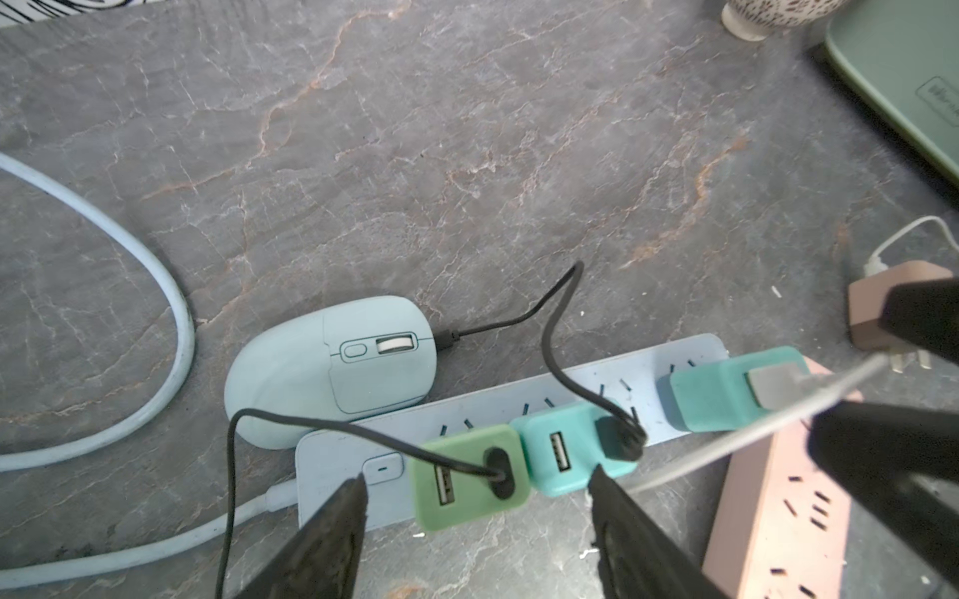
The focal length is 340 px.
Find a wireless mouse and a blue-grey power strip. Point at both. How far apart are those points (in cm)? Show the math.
Wireless mouse: at (344, 363), depth: about 16.1 cm
Blue-grey power strip: at (334, 456), depth: about 15.5 cm
Offset in the image plane: about 3.9 cm
Depth offset = 16.1 - 15.5 = 0.6 cm
Distance = sqrt(offset in the image plane^2 + depth offset^2) = sqrt(3.9^2 + 0.6^2) = 3.9 cm
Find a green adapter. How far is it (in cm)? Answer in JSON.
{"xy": [454, 497], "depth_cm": 11.3}
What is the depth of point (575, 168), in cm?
25.5
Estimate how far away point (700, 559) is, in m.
0.180
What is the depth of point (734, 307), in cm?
23.0
